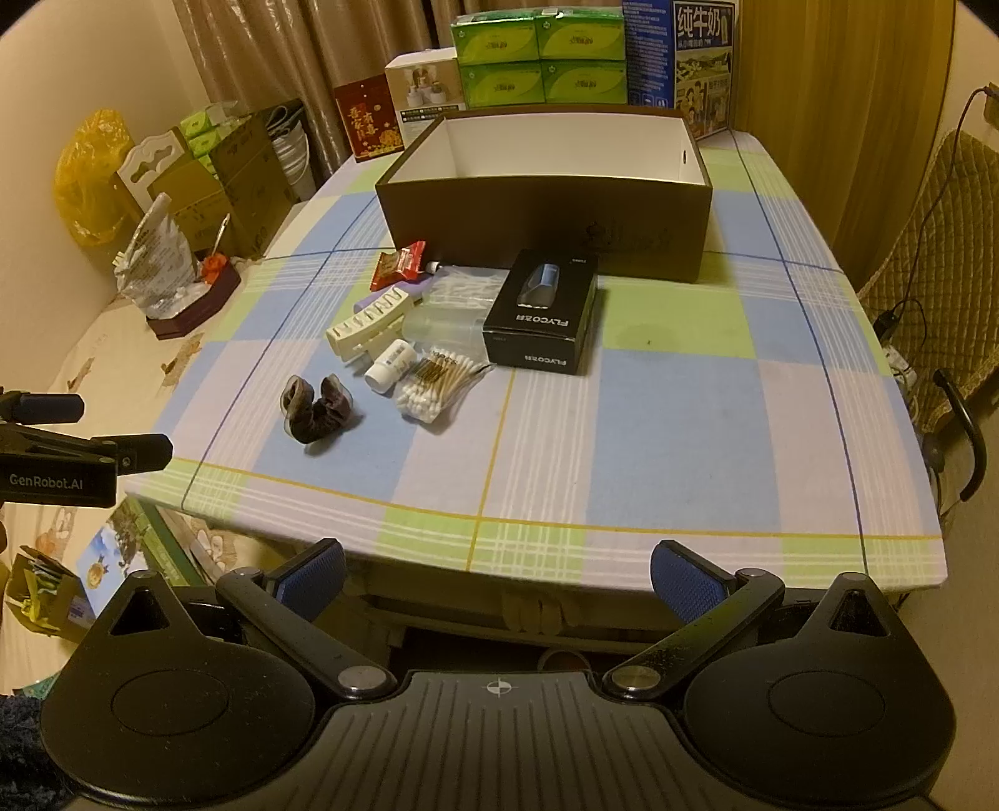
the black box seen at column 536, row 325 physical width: 0.084 m.
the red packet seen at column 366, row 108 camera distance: 0.656 m.
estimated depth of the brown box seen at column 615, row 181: 0.372 m.
